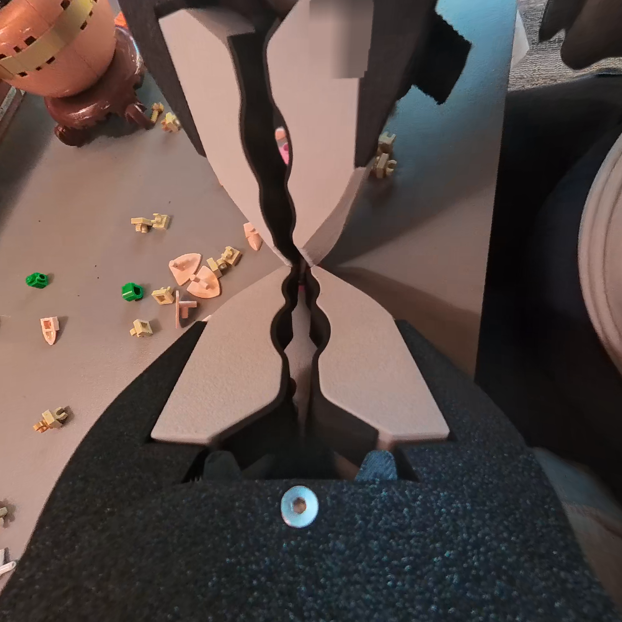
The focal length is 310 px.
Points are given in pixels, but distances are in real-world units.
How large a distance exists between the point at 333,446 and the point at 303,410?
62 mm

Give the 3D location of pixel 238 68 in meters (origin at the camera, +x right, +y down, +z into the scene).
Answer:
(-0.021, -0.070, 0.083)

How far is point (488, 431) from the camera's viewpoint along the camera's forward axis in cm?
6.7

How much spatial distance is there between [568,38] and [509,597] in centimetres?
35.8

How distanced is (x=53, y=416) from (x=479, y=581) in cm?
19.3

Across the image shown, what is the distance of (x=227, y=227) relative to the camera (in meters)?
0.16

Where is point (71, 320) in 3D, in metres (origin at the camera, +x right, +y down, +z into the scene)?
(-0.143, 0.004, 0.176)

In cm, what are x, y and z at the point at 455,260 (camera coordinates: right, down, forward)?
(6.1, -2.3, 13.3)

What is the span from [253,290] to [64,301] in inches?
5.83

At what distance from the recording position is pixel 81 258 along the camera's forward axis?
18.5 centimetres

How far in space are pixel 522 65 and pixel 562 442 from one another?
3.747ft

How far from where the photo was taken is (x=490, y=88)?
145 mm

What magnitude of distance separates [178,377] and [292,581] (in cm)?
4.9

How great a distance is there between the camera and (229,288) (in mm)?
156

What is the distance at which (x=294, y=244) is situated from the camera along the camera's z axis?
12.1 cm

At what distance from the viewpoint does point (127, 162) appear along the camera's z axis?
0.638 ft

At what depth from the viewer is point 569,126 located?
0.820 ft

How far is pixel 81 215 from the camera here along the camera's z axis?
0.19 meters
